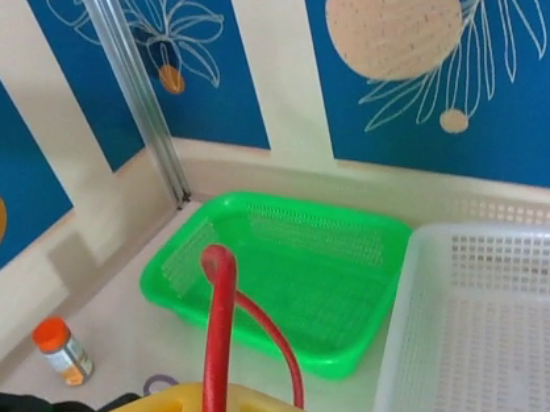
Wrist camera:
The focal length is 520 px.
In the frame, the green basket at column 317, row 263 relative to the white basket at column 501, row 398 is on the left.
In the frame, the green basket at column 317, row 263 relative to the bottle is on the right.
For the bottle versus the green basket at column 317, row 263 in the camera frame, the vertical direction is down.
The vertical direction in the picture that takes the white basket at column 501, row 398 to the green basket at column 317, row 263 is up.
